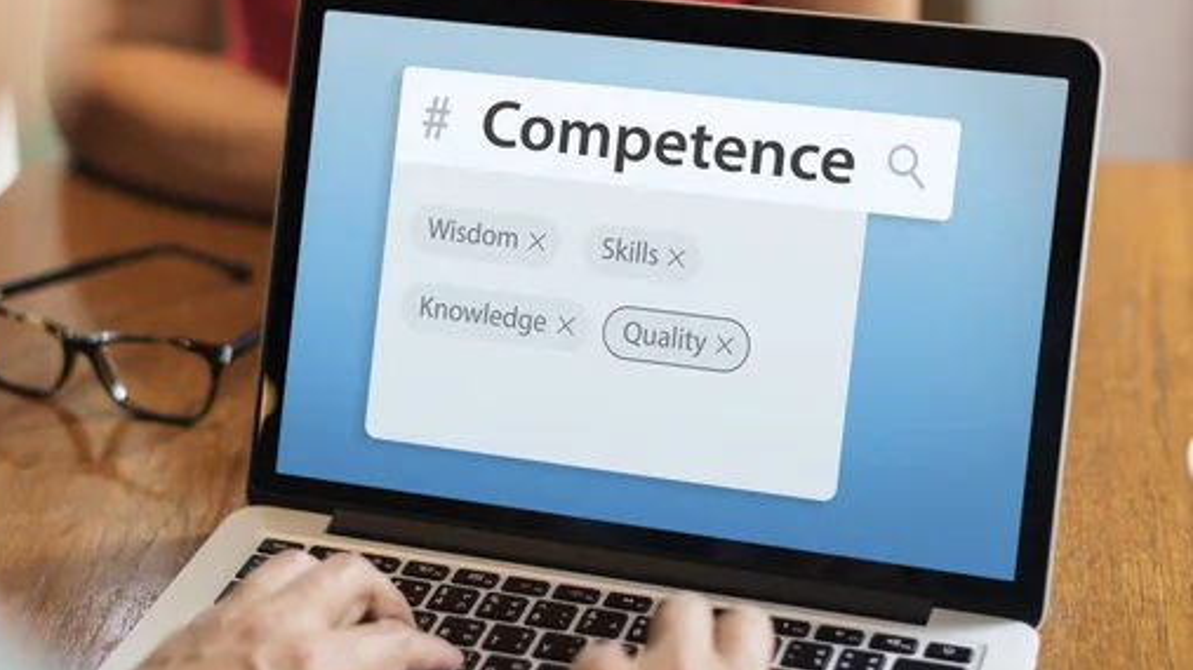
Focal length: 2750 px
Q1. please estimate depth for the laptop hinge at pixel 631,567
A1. The laptop hinge at pixel 631,567 sits 101.8 cm from the camera.

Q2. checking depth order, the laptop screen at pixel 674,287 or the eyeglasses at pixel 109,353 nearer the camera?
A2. Of the two, the laptop screen at pixel 674,287 and the eyeglasses at pixel 109,353, the one nearest the camera is the laptop screen.

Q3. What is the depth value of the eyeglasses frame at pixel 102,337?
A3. In camera coordinates, the eyeglasses frame at pixel 102,337 has a depth of 120.1 cm.

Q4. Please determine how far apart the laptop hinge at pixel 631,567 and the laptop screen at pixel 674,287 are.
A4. A straight line from the laptop hinge at pixel 631,567 to the laptop screen at pixel 674,287 would be 10.5 cm long.

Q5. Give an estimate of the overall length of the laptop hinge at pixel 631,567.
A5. Judging from the image, the laptop hinge at pixel 631,567 is about 22.4 cm long.

